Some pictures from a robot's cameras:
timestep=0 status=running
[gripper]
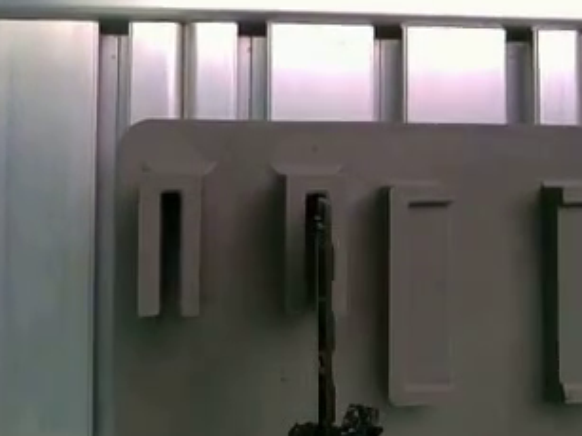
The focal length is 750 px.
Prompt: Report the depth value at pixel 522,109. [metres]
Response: 0.222 m

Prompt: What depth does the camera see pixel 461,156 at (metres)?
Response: 0.212 m

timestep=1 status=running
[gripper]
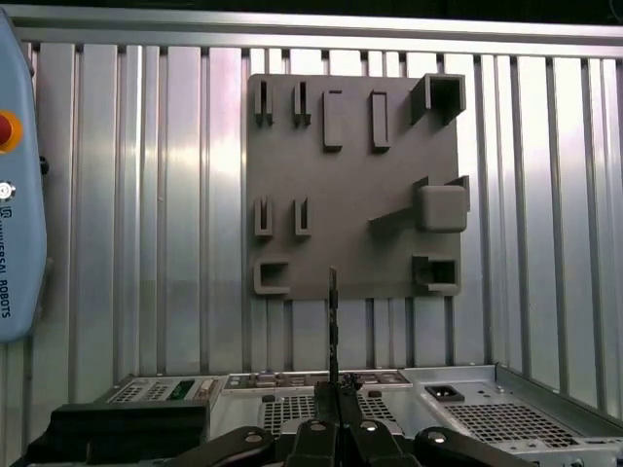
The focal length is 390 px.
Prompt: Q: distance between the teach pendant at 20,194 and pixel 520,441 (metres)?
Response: 0.409 m

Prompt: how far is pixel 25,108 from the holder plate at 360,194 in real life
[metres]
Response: 0.301 m

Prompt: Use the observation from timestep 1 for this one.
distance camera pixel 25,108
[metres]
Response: 0.320 m

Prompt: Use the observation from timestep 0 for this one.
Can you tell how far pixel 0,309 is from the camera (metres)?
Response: 0.210 m

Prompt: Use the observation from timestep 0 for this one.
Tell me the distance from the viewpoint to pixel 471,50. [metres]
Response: 0.217 m

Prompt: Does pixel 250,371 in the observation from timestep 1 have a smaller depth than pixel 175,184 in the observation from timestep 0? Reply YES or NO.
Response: NO

